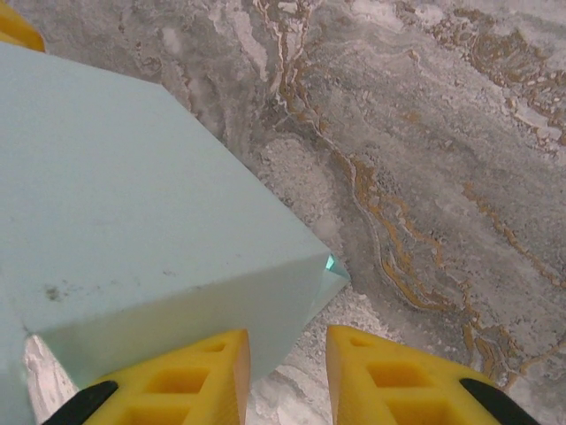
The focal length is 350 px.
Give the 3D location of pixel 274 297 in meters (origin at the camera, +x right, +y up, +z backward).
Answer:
(-0.003, -0.029, -0.116)

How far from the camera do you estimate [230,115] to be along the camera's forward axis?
22.7cm

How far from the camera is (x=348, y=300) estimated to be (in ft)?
0.56

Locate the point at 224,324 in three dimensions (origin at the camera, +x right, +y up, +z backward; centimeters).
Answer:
(-1.7, -3.1, -9.7)

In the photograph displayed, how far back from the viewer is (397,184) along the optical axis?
0.18m

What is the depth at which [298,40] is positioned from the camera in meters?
0.22

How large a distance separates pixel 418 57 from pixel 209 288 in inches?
6.86

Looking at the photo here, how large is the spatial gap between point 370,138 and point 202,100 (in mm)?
122

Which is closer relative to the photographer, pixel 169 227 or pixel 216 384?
pixel 216 384

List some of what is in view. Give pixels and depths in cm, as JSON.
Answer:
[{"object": "box", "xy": [133, 204], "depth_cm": 10.0}]

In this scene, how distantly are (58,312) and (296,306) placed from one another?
87 millimetres

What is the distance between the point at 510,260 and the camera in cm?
14.9

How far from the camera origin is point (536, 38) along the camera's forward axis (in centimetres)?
17.0

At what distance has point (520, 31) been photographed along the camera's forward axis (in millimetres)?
174

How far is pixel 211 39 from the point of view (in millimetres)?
254

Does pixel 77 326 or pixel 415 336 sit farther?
pixel 415 336

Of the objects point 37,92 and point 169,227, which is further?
point 37,92

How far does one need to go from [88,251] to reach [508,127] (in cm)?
18.2
